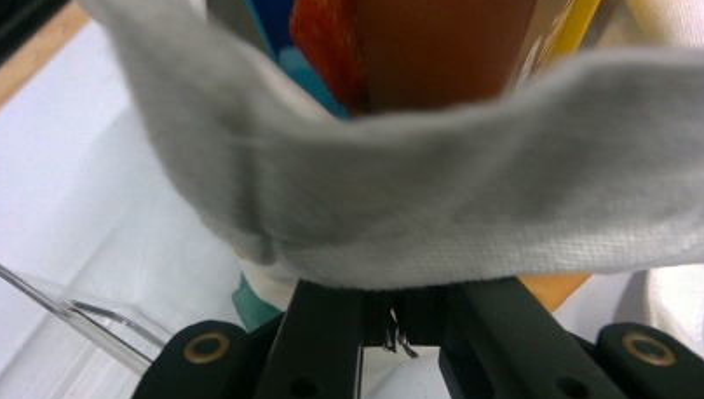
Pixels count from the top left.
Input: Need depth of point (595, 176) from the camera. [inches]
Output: 3.2 in.
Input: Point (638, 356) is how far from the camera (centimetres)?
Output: 5.5 cm.
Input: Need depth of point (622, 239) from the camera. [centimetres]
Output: 8.2 cm.
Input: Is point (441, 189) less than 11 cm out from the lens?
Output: Yep.
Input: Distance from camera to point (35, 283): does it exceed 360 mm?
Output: Nope.
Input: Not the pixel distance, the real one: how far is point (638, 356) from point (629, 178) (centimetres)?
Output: 4.3 cm.
